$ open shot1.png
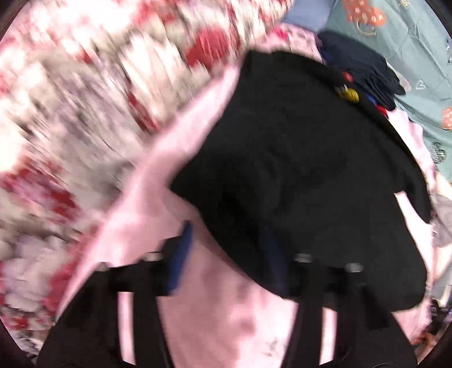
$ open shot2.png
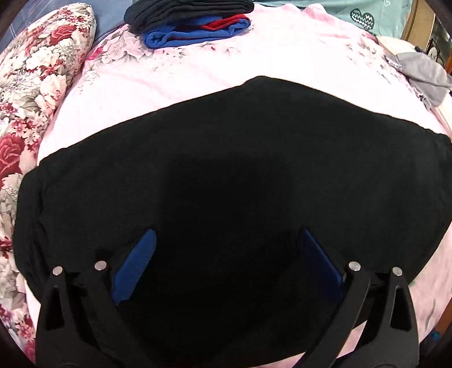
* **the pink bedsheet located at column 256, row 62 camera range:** 20.1 centimeters
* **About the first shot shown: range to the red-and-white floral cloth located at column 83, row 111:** 7.4 centimeters
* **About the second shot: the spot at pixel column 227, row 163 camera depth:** 12.7 centimeters
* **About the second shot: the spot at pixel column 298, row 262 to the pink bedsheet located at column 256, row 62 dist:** 24.1 centimeters
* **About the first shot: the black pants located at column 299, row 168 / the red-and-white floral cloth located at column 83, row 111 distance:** 20.4 centimeters
